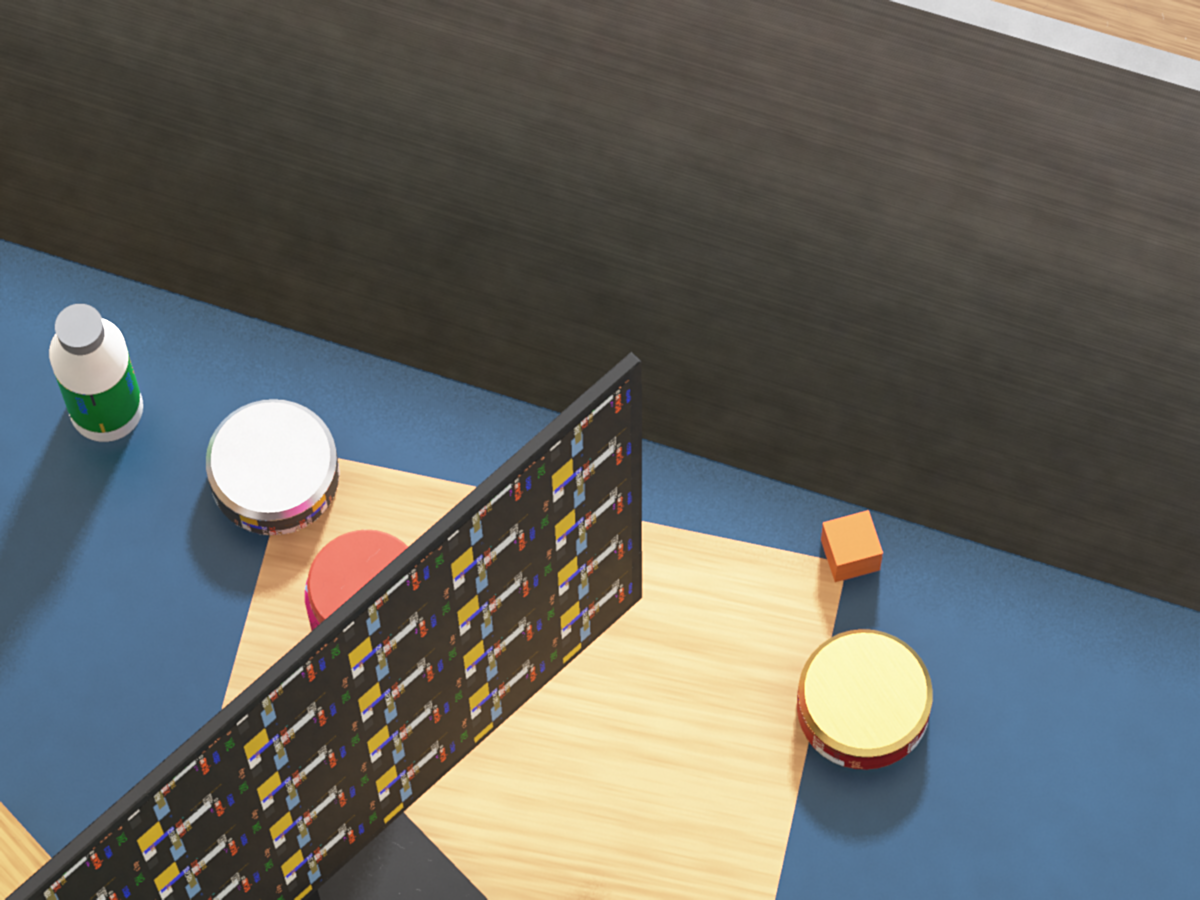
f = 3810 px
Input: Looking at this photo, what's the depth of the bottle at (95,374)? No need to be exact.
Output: 2.4 m
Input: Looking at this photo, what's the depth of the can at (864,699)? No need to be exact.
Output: 2.4 m
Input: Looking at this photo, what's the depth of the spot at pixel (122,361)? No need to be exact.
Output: 2.4 m
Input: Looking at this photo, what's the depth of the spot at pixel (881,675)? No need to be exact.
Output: 2.4 m
